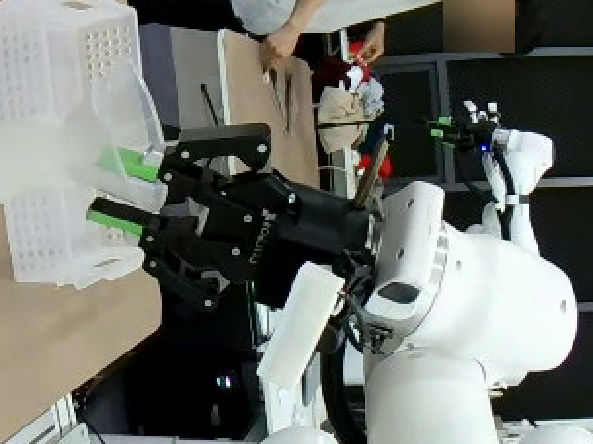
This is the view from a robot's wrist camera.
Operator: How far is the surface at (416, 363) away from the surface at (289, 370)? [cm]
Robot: 13.3 centimetres
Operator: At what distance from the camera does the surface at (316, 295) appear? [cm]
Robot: 37.1 centimetres
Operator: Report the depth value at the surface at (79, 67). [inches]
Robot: 30.9 inches
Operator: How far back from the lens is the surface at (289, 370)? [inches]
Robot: 15.4 inches
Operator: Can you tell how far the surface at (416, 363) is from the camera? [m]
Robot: 0.488 metres
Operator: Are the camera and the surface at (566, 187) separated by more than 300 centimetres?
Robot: Yep
